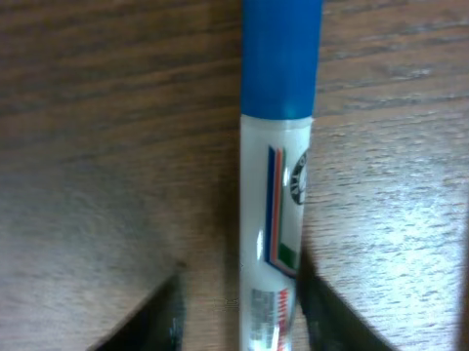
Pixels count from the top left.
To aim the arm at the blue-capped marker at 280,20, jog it 0.3 inches to the right and 2.9 inches up.
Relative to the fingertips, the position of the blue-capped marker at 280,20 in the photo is higher.
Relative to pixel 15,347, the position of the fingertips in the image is higher.
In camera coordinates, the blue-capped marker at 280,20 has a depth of 2.2 inches.
